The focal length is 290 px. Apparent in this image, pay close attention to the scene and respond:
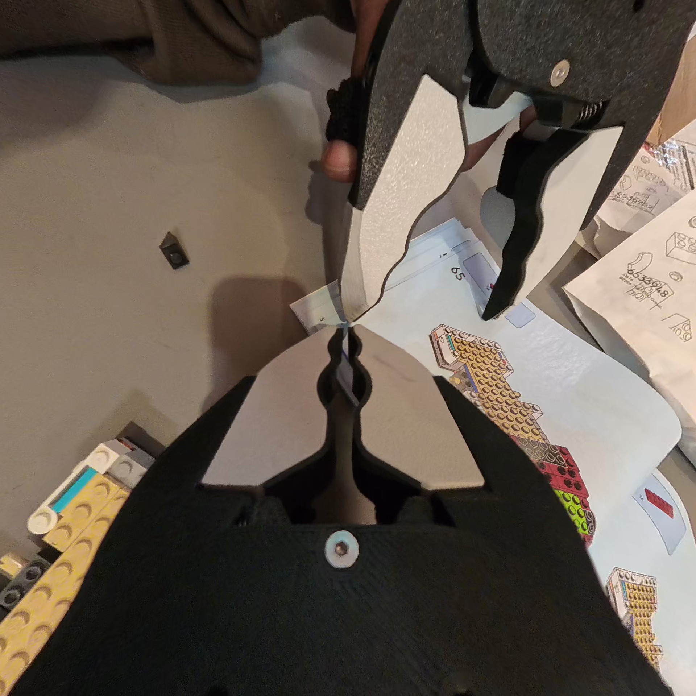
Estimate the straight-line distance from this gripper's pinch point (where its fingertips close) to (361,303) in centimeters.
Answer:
1.8

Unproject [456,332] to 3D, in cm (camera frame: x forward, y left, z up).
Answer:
(17.0, -6.3, 0.9)

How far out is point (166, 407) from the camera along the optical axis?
13.3 centimetres

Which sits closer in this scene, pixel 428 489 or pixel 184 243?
pixel 428 489

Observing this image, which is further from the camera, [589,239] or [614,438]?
[589,239]

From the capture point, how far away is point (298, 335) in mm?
155

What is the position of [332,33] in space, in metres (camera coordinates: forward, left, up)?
(0.203, 0.011, 0.218)

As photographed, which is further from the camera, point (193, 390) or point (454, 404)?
point (193, 390)

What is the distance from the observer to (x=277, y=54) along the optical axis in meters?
0.188

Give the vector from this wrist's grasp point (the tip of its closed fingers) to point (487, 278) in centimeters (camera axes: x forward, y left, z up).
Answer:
(4.3, -9.1, 3.6)

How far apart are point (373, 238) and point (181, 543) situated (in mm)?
106

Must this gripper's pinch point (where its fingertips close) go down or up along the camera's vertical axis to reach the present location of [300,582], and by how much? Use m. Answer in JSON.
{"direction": "down", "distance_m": 0.046}

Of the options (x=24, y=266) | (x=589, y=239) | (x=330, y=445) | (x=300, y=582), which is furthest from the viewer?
(x=589, y=239)

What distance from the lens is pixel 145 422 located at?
13.0 cm

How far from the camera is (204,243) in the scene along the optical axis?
15.3 cm

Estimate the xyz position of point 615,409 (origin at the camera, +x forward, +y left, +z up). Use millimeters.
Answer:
(153, -140, -32)

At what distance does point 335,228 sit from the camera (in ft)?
0.567

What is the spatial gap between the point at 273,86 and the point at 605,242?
9.79 inches

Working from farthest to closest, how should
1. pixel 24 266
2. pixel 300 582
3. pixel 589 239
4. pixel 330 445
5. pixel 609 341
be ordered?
pixel 589 239
pixel 609 341
pixel 24 266
pixel 330 445
pixel 300 582

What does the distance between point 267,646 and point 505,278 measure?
0.167 metres

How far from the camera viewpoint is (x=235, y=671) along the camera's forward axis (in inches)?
1.50

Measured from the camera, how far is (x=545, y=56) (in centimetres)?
8.4

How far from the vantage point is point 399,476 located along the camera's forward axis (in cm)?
6.6

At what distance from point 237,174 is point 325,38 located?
0.421 feet

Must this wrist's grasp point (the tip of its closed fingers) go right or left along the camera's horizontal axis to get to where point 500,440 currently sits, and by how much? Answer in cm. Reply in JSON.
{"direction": "right", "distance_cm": 4.0}

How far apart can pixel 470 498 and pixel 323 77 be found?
0.252m

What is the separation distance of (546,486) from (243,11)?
0.746 feet
